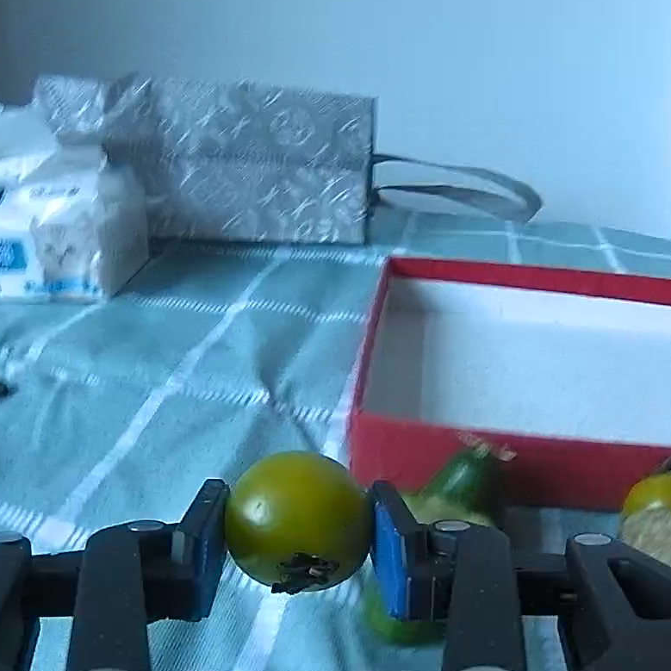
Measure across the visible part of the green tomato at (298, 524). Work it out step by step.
Actual size ~ 3.1 cm
Edges: (298, 451), (298, 592)
Apparent size = 592 - 451 = 141 px
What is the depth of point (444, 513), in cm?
18.7
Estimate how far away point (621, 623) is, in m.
0.068
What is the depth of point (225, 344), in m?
0.357
